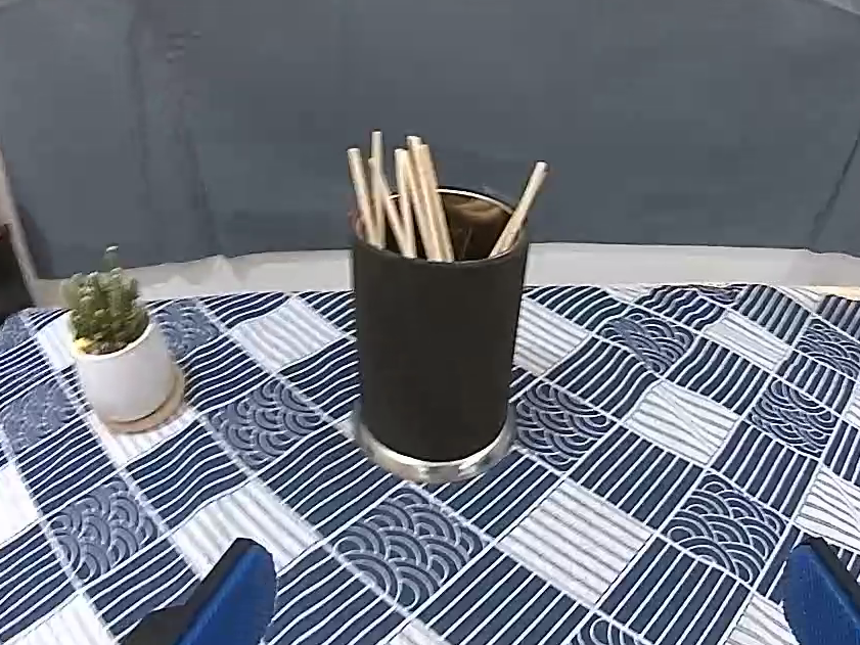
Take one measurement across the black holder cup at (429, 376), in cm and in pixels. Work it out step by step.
Actual span ≈ 19.7 cm
Opposite edges: (421, 482), (444, 188)
Apparent span = √((444 - 421)² + (482 - 188)²) = 295 px
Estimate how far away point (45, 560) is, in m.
0.314
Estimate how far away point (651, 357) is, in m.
0.553
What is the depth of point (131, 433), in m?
0.411
